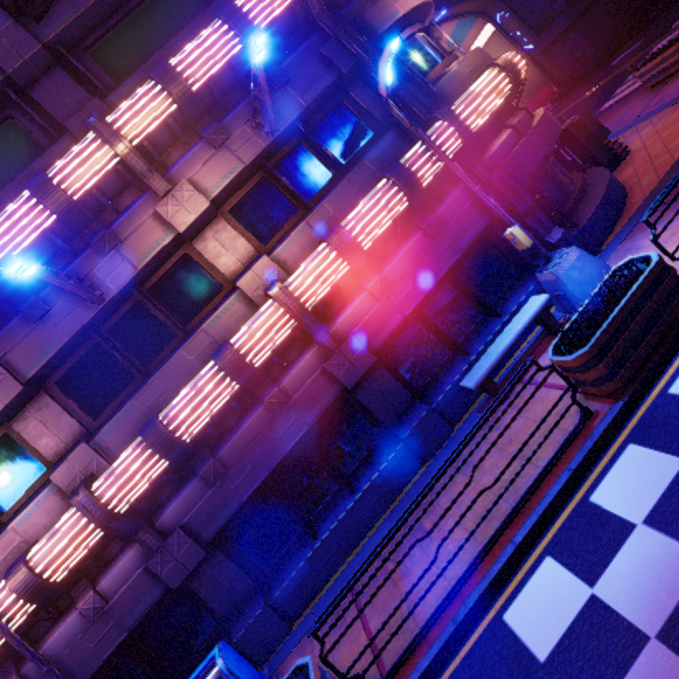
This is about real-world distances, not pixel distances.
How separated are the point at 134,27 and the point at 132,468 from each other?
9444mm

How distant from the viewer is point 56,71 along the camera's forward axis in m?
10.6

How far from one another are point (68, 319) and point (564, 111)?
3423 cm

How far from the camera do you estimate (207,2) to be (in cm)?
1136

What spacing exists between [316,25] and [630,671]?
11983mm

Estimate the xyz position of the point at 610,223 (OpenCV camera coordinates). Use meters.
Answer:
(6.37, -2.77, 12.23)

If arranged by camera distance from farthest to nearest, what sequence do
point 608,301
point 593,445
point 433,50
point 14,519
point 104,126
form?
point 433,50, point 14,519, point 104,126, point 608,301, point 593,445

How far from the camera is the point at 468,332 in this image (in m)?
12.2

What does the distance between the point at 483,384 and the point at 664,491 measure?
4325 millimetres

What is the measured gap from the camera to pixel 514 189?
11422mm

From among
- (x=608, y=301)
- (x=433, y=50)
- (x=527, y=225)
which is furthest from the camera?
(x=433, y=50)

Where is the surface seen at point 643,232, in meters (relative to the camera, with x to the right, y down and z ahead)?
(6.35, -2.29, 10.88)

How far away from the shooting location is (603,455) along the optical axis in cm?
751

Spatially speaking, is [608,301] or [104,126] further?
[104,126]

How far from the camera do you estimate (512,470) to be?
28.5 ft

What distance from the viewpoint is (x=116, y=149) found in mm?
9632

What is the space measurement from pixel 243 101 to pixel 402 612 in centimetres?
991

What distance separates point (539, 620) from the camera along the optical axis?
21.3 ft

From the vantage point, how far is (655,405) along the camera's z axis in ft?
24.1

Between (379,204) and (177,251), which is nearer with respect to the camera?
(379,204)

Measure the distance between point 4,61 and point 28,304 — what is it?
493 cm

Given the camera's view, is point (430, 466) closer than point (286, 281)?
No

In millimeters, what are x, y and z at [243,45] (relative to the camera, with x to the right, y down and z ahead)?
(-1973, -6051, 10190)
